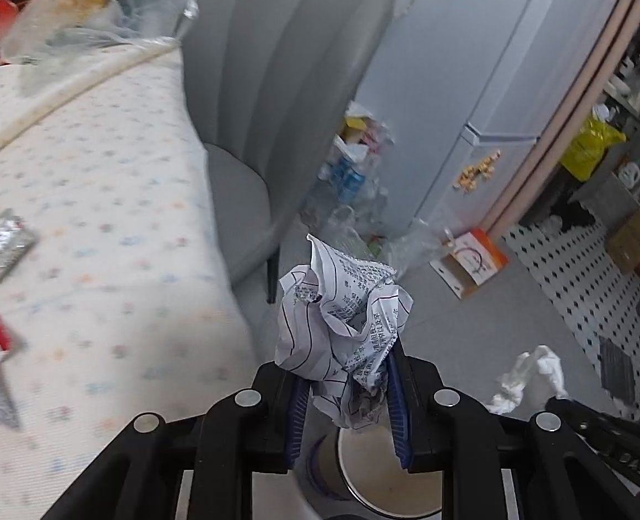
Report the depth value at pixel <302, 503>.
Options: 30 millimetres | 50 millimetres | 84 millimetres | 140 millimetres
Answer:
140 millimetres
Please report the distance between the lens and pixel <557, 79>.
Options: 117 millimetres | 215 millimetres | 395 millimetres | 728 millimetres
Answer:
728 millimetres
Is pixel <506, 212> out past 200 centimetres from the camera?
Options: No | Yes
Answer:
No
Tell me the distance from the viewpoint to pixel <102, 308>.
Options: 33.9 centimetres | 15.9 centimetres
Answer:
15.9 centimetres
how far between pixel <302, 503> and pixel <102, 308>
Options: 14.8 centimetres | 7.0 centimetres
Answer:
14.8 centimetres
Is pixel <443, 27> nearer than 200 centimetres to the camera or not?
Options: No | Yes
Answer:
Yes
